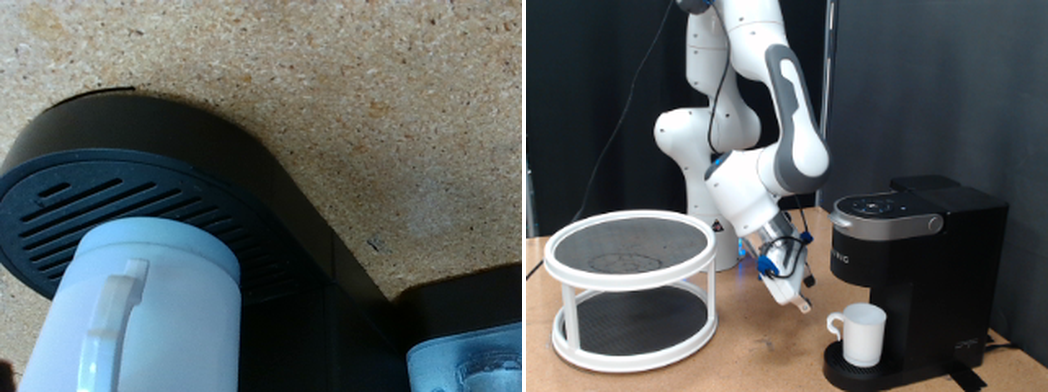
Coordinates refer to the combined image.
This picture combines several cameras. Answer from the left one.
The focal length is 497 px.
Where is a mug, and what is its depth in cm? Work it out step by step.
Position in the image: (140, 318)
Edges: (53, 304), (240, 304)
Size in pixels = 240 − 53 = 187 px
True size ≈ 6.2 cm
Depth = focal length × true size / size in pixels = 497 × 6.2 / 187 = 16.5 cm
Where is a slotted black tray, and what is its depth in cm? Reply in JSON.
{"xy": [148, 188], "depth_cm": 16.1}
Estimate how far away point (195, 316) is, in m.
0.16
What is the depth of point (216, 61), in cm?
15.7
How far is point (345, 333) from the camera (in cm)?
19.6
